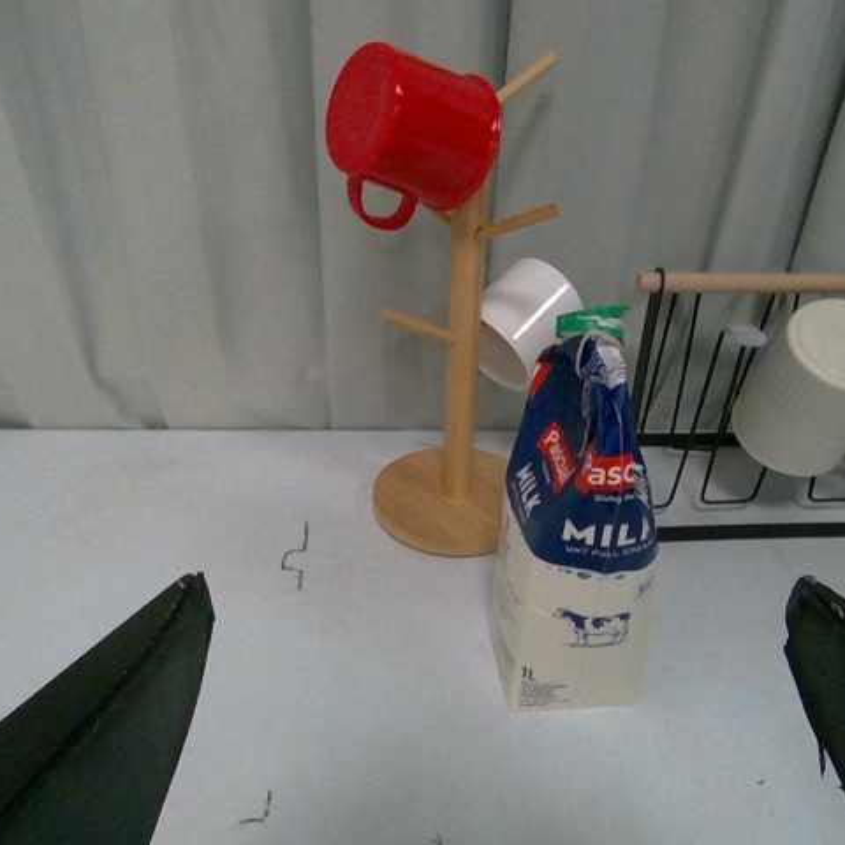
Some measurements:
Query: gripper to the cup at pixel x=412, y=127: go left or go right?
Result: That's left.
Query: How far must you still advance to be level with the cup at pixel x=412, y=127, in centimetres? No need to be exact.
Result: 30 cm more.
